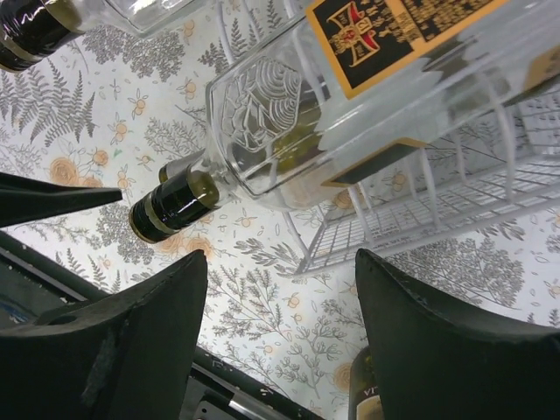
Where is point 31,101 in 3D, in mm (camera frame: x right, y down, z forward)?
(-294, -130, 394)

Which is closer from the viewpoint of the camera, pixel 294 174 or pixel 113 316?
pixel 113 316

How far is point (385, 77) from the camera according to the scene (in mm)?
122

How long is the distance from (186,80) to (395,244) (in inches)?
10.75

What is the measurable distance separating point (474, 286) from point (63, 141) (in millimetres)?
472

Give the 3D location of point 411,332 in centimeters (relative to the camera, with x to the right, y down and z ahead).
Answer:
(3.2, 3.0, 8.5)

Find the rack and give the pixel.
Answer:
(437, 206)

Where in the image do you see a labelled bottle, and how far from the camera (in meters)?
[350,96], 0.126 meters

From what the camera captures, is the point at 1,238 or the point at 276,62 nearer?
the point at 276,62

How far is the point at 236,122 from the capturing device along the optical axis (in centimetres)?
14.4

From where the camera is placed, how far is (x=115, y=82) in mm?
367

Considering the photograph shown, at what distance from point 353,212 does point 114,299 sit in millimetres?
275

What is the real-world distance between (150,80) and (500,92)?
13.16 inches

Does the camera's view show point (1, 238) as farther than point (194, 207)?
Yes

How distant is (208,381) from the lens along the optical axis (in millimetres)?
422

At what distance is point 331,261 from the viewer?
8.53 inches

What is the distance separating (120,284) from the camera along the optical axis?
417 millimetres

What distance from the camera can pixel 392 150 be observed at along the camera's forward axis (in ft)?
0.480

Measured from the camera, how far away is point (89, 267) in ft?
1.384
